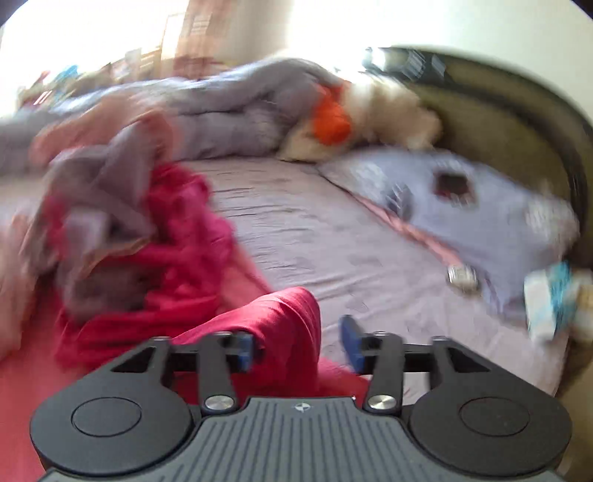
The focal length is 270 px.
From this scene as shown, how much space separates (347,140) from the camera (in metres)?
0.814

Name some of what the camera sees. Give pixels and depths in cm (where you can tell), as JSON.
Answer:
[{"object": "grey-purple garment", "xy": [103, 185], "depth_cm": 18.3}, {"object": "pale blue pillow", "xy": [481, 207], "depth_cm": 48.7}, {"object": "dark headboard", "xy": [500, 122], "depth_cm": 60.9}, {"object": "red garment", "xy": [289, 322]}]

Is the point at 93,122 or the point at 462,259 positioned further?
the point at 462,259

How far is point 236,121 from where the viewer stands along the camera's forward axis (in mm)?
761

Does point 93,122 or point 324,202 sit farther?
point 324,202

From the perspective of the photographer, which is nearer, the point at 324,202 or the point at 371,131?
the point at 324,202

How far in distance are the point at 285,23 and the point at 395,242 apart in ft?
6.018

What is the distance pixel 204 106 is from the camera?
713mm

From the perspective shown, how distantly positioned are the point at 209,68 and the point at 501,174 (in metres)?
1.996

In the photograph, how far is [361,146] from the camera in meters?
0.839

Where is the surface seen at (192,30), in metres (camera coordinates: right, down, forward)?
(-0.799, -1.631, 1.408)

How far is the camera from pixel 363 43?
0.988 metres

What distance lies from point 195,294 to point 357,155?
2.306ft

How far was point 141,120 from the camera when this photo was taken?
8.43 inches

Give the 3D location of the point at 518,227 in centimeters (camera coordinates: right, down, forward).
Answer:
(43.8, -5.5, 43.4)

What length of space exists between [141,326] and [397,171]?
647mm

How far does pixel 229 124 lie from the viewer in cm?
74.6

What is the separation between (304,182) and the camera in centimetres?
71.0
